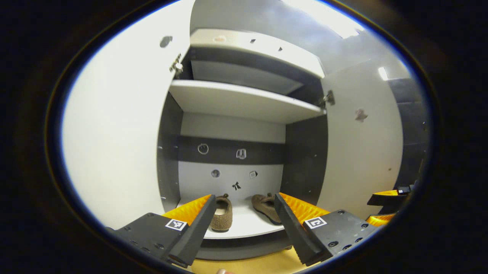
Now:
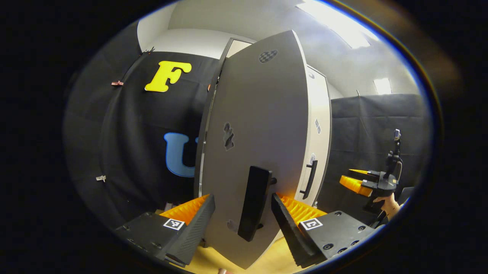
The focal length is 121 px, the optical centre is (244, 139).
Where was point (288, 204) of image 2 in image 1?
on the gripper
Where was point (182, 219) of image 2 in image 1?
on the gripper
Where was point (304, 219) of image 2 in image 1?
on the gripper
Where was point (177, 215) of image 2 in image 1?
on the gripper
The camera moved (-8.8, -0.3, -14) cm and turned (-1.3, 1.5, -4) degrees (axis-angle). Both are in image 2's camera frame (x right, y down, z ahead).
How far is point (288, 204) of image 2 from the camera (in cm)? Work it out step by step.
In image 1: it moves with the camera, so can't triangulate
Depth by eye ≈ 10.7 cm
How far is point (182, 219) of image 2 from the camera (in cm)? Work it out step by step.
In image 1: it moves with the camera, so can't triangulate
Depth by eye ≈ 7.3 cm
